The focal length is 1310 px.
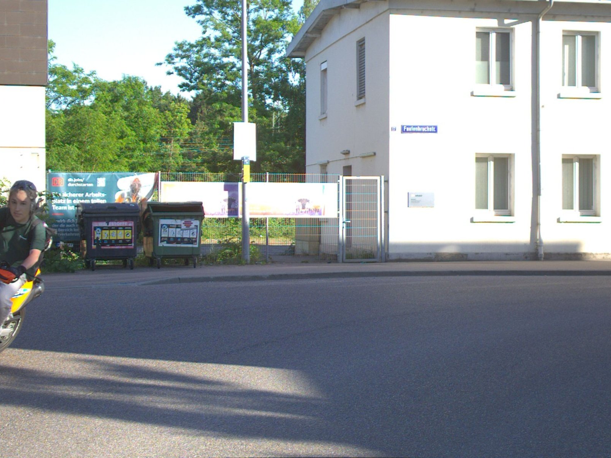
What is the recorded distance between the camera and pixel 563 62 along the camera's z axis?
31.8 m

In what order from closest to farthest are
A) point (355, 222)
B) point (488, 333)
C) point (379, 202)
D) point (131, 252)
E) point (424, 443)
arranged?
point (424, 443), point (488, 333), point (131, 252), point (355, 222), point (379, 202)

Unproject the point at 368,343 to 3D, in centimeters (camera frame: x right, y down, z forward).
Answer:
(70, 127, 1463)

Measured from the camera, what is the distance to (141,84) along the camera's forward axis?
6355 cm

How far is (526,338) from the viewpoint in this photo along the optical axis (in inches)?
618

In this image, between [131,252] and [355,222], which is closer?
[131,252]

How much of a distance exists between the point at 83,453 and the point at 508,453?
2705mm

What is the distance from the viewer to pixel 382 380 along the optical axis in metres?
11.7

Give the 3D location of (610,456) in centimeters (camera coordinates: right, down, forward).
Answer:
(197, 146, 845)

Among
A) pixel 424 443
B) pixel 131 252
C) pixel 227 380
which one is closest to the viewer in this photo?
pixel 424 443

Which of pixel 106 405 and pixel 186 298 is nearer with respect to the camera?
pixel 106 405

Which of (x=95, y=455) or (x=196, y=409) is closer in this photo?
(x=95, y=455)

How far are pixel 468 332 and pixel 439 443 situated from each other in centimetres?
739

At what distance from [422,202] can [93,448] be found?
2349 centimetres

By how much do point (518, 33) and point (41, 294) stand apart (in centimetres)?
2171

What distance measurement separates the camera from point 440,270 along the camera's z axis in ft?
93.4

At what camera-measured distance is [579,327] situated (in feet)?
57.1

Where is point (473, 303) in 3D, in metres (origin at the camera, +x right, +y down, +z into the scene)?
(2.65, 1.16, 20.64)

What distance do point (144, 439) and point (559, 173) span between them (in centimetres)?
2454

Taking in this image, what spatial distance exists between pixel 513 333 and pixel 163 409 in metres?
7.44

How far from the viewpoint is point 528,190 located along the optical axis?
31.7m

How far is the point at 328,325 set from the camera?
648 inches

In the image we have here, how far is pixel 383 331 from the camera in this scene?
15.9 m
